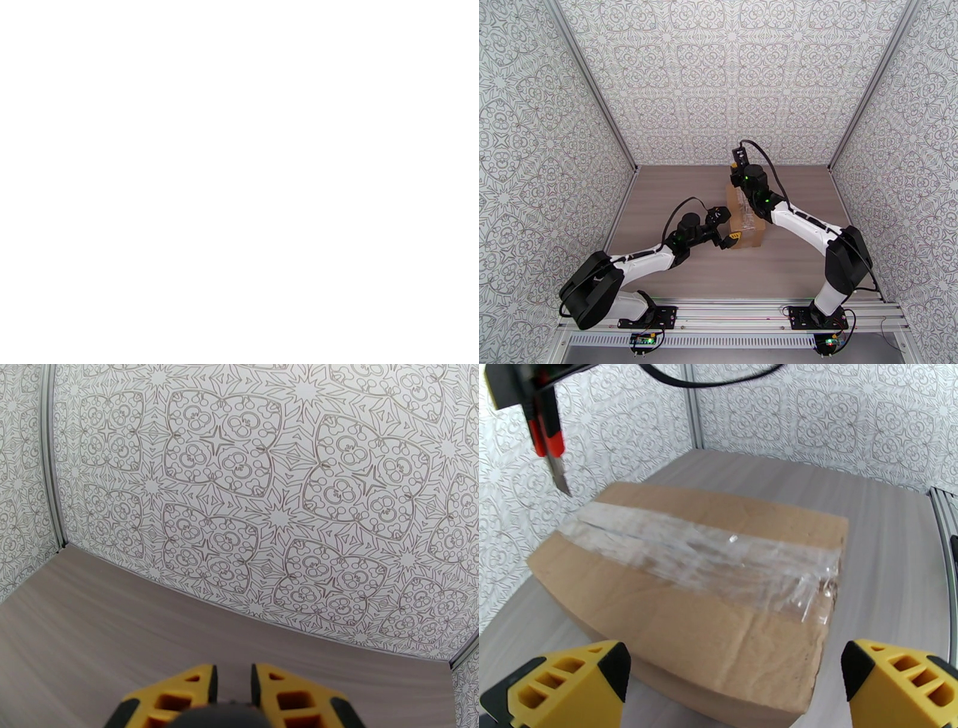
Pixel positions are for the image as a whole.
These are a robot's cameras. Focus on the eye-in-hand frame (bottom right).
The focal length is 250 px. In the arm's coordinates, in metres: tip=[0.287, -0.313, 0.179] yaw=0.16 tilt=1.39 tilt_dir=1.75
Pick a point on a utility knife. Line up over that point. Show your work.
Utility knife: at (551, 454)
Where the gripper would land: (748, 723)
Error right in the image ≈ -0.125 m
Error up in the image ≈ 0.103 m
Image right, in the arm's axes = (cos(yaw), sin(yaw)) = (cos(0.16), sin(0.16)) = (0.987, 0.159)
Image up, in the arm's axes = (-sin(yaw), cos(yaw)) = (-0.159, 0.987)
Move = error right * image right + error up * image up = -0.125 * (0.987, 0.159) + 0.103 * (-0.159, 0.987) = (-0.140, 0.082) m
Goal = tip + move = (0.287, -0.313) + (-0.140, 0.082) = (0.147, -0.231) m
Distance to move = sqrt((-0.140)^2 + 0.082^2) = 0.162 m
Lined up already (within 0.02 m)? 0.162 >= 0.02, so no
